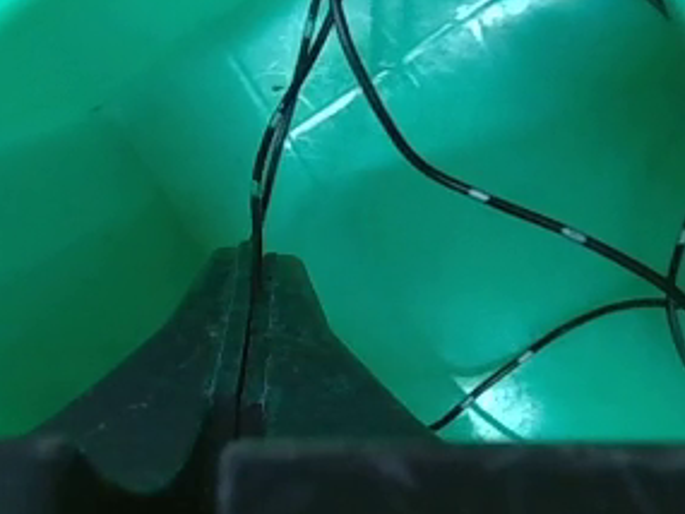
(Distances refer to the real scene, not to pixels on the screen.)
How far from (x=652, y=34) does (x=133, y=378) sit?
0.103 m

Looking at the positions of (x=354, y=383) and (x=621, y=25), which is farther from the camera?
(x=621, y=25)

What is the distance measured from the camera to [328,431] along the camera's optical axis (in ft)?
0.261

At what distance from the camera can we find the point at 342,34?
164 mm

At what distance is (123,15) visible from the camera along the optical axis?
131mm

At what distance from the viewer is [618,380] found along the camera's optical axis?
171mm

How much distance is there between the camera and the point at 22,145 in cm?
15.8

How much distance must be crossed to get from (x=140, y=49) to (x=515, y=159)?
2.64 inches

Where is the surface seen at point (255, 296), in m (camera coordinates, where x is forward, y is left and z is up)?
(0.119, 0.011, -0.005)

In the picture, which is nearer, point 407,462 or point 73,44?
point 407,462

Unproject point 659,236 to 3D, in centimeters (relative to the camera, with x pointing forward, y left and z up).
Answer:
(16.1, -5.3, 0.4)

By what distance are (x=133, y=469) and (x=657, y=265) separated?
0.119 metres

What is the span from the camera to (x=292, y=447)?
0.035 metres

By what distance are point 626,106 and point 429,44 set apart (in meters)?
0.035

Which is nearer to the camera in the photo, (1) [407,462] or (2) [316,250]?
(1) [407,462]

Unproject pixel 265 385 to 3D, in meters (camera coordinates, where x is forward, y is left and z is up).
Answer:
(0.091, 0.007, -0.012)

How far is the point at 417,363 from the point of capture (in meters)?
0.182

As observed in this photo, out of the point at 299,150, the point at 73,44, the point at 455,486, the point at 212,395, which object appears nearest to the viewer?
the point at 455,486

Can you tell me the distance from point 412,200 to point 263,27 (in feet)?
0.138

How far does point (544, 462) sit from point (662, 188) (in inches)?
5.26

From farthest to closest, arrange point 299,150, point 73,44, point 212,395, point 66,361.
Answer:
1. point 299,150
2. point 66,361
3. point 73,44
4. point 212,395

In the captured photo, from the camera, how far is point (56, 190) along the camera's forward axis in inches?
6.35

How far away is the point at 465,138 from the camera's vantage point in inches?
6.53
